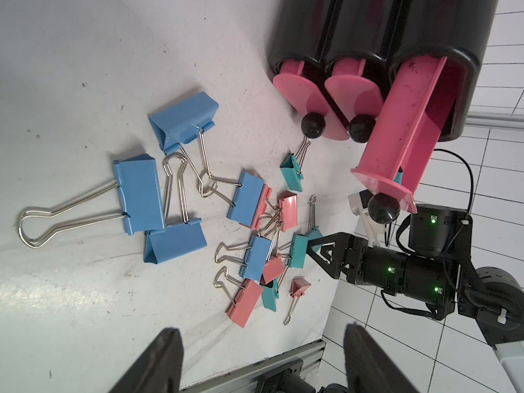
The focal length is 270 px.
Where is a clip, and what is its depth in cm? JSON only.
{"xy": [178, 123], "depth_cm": 19.4}
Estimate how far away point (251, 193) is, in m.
0.29
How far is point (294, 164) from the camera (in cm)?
36.6
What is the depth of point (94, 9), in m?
0.15
